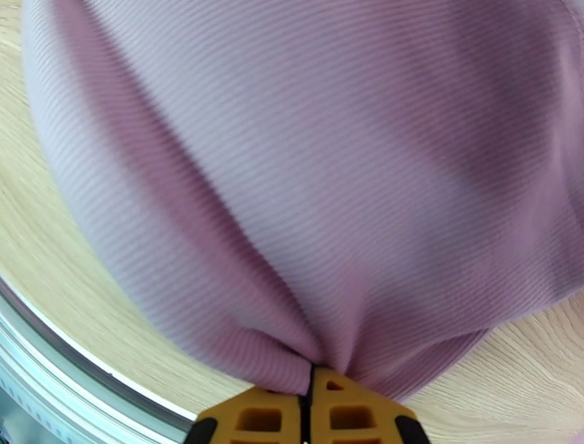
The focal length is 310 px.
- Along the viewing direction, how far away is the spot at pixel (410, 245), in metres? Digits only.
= 0.083
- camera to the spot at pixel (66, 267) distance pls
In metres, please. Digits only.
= 0.085
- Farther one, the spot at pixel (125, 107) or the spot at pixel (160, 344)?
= spot at pixel (160, 344)
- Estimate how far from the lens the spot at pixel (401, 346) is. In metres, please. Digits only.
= 0.092
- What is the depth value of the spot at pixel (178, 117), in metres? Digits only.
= 0.069
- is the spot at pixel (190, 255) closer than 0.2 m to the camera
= Yep
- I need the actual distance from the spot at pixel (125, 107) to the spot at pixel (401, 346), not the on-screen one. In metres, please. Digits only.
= 0.109
